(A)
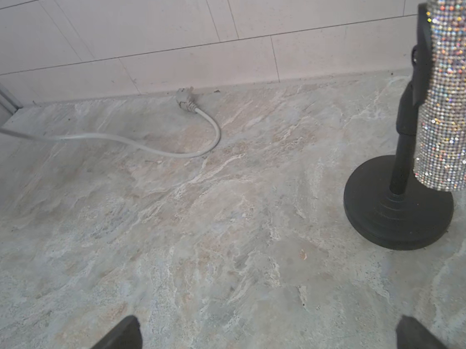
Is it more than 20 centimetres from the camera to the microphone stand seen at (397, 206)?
yes
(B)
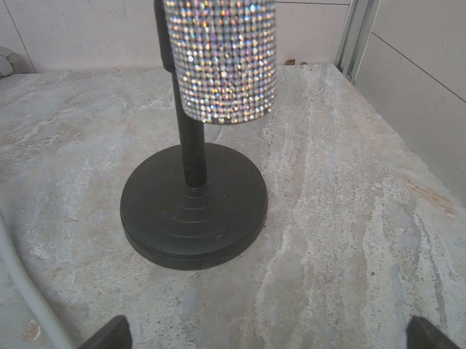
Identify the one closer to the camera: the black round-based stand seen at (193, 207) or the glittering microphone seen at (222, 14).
the glittering microphone
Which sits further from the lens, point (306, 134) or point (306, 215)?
point (306, 134)
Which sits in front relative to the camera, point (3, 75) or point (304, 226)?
point (304, 226)
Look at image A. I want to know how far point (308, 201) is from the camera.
roughly 34.6 centimetres
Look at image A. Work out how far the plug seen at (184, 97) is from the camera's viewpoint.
roughly 55.4 centimetres
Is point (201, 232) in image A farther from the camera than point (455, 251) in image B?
yes
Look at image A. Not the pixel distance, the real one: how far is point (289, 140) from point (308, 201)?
roughly 10.7 centimetres
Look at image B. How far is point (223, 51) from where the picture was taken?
roughly 9.1 centimetres
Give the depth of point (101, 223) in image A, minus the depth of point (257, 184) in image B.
21.5 centimetres
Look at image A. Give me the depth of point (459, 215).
roughly 27.1 centimetres
